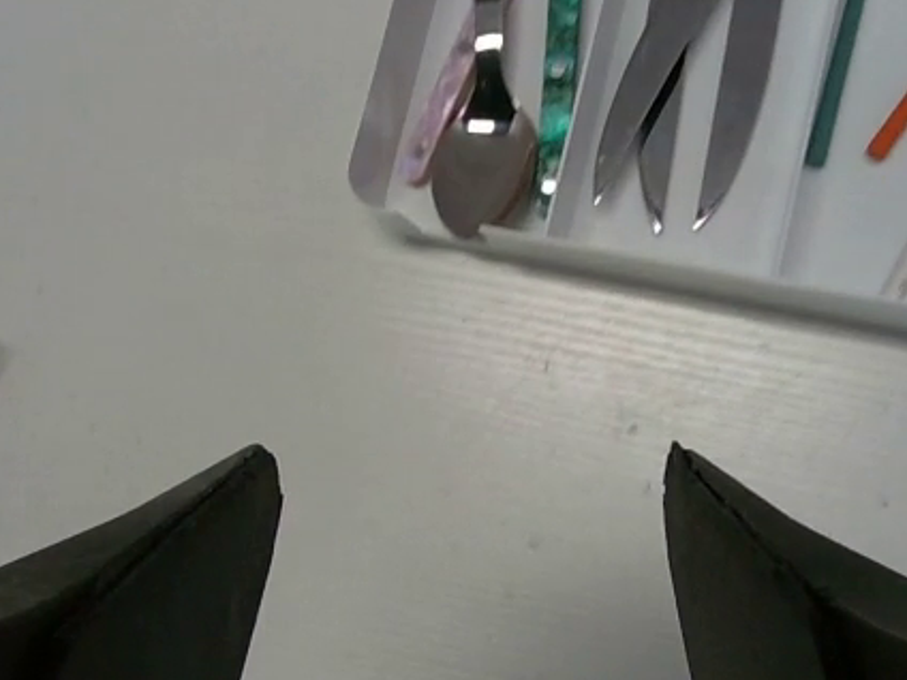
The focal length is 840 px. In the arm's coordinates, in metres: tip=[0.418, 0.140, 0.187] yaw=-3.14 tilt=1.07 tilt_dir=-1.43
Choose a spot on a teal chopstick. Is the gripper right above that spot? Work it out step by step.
Teal chopstick: pixel (843, 43)
Spot straight below the gripper: (601, 495)
Error right in the image: about 0.093 m
Error up in the image: about 0.165 m
Image right, in the arm's axes = (cos(yaw), sin(yaw)) = (cos(-3.14), sin(-3.14)) = (-1.000, -0.002)
Image up, in the arm's axes = (-sin(yaw), cos(yaw)) = (0.002, -1.000)
Move = error right * image right + error up * image up = 0.093 * (-1.000, -0.002) + 0.165 * (0.002, -1.000) = (-0.093, -0.165) m
Target = tip + move = (0.418, 0.140) + (-0.093, -0.165) = (0.325, -0.025) m
Distance to move = sqrt((-0.093)^2 + (-0.165)^2) = 0.189 m
Lined up (within 0.02 m)? 0.189 >= 0.02, so no
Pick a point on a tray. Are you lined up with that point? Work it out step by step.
Tray: pixel (801, 240)
Spot straight below the gripper: (601, 495)
Error right in the image: about 0.075 m
Error up in the image: about 0.092 m
Image right, in the arm's axes = (cos(yaw), sin(yaw)) = (cos(-3.14), sin(-3.14)) = (-1.000, -0.002)
Image up, in the arm's axes = (-sin(yaw), cos(yaw)) = (0.002, -1.000)
Move = error right * image right + error up * image up = 0.075 * (-1.000, -0.002) + 0.092 * (0.002, -1.000) = (-0.075, -0.092) m
Target = tip + move = (0.418, 0.140) + (-0.075, -0.092) = (0.343, 0.048) m
Distance to move = sqrt((-0.075)^2 + (-0.092)^2) = 0.119 m
Lined up (within 0.02 m)? 0.119 >= 0.02, so no
